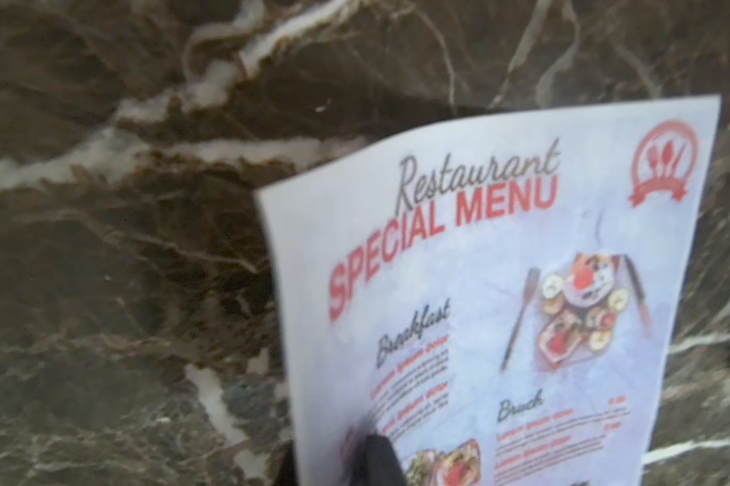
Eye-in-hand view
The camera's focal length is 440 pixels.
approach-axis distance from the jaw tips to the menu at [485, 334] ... 0.029 metres
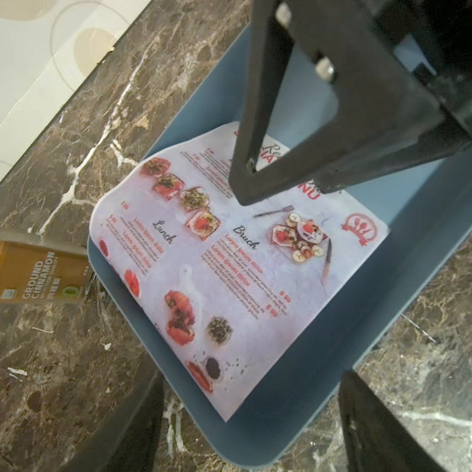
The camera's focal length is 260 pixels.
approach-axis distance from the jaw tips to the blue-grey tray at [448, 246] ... 0.053 metres
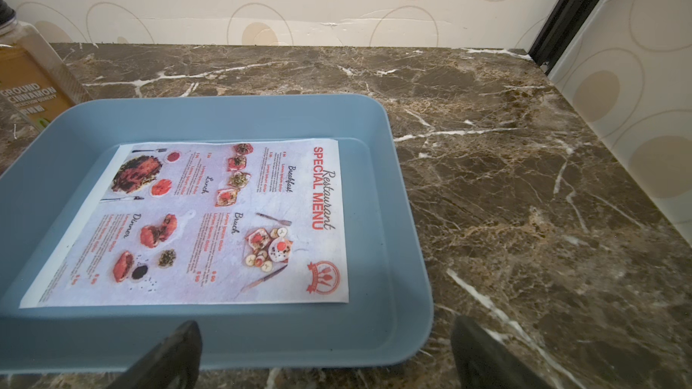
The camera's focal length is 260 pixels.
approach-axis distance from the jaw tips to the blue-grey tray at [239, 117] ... 0.169 metres
